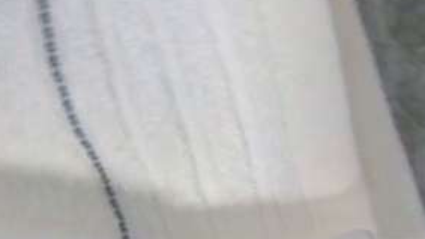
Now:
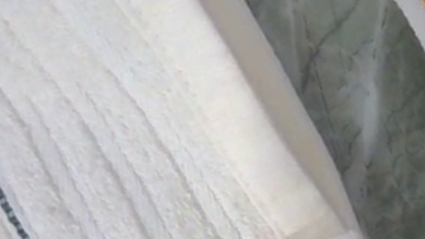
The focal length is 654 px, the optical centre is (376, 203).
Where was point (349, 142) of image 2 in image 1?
out of view
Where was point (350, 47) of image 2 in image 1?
out of view
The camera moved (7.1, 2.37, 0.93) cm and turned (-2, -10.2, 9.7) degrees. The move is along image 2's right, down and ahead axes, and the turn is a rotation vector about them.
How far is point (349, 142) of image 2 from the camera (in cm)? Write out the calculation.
In image 1: out of view, so can't triangulate
Depth by eye ≈ 17.2 cm
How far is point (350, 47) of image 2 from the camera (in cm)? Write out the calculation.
In image 1: out of view, so can't triangulate
Depth by eye ≈ 16.7 cm
